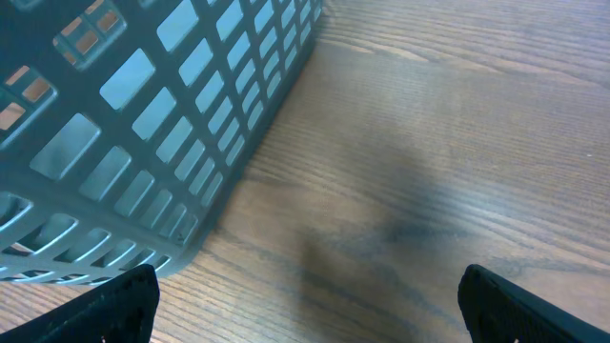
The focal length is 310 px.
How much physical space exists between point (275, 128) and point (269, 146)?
2.2cm

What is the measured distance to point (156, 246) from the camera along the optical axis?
19.5 cm

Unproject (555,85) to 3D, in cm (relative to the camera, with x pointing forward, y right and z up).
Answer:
(29.7, 24.1, 8.3)

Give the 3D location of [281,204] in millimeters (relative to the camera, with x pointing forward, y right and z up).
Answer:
(270, -22, -29)

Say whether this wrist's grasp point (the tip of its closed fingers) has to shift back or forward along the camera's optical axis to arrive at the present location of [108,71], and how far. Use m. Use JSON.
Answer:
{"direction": "forward", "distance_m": 0.020}

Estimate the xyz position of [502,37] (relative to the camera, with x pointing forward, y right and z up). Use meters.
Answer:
(0.336, 0.214, 0.146)

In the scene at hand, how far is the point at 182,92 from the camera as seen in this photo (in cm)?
15.9

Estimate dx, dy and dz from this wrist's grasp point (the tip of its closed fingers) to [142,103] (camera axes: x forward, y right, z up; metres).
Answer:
(0.041, -0.072, 0.064)

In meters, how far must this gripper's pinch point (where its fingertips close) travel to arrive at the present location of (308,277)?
0.151

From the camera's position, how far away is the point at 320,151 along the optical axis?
292mm

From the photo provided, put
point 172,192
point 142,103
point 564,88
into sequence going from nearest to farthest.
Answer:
point 142,103 → point 172,192 → point 564,88

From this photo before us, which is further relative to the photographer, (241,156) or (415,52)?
(415,52)

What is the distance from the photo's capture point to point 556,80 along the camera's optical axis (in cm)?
30.0

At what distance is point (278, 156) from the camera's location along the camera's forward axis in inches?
11.59

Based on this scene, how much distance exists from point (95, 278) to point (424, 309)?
0.212 meters

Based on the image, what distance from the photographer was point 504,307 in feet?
0.242

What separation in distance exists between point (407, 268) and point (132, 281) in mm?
199

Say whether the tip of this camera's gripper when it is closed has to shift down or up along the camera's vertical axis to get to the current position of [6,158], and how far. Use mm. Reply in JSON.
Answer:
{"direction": "up", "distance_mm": 38}

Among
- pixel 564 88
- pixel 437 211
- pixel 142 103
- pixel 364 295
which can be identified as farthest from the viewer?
pixel 564 88

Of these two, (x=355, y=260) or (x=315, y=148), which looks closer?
(x=355, y=260)

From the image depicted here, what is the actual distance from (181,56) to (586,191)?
308 millimetres

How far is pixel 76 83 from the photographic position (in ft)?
0.348

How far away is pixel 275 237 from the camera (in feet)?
0.842

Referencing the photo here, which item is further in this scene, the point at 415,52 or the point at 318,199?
the point at 415,52

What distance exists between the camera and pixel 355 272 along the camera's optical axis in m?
0.237

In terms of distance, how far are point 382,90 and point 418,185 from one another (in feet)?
0.366

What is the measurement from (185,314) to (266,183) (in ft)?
0.403
